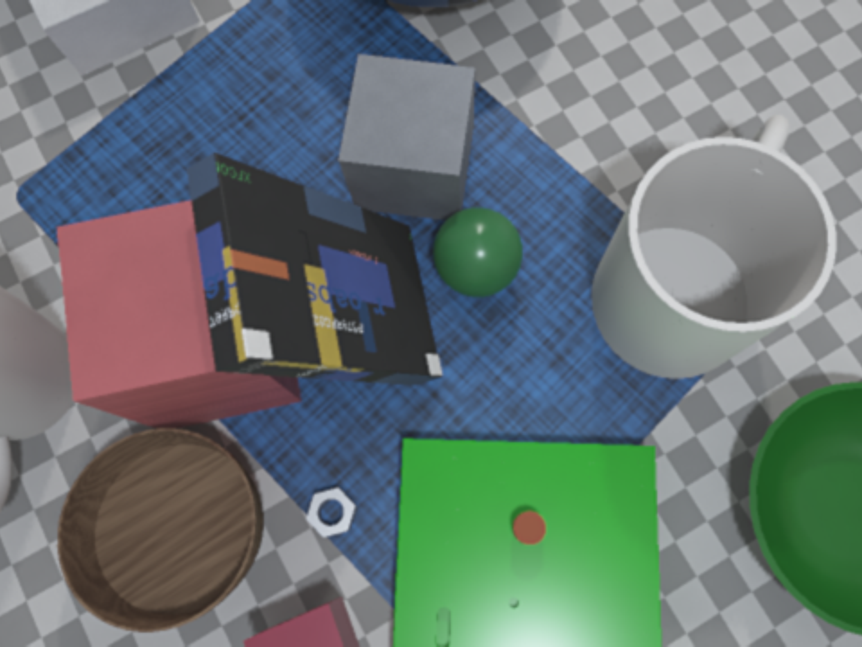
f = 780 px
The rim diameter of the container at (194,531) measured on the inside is 8.0 cm.
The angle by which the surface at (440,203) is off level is 90 degrees.
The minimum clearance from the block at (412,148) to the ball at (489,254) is 0.5 cm.
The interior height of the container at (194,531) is 2.5 cm.
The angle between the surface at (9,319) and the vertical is 2 degrees.
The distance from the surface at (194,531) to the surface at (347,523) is 6.9 cm.
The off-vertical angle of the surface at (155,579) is 90 degrees.
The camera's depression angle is 75 degrees.
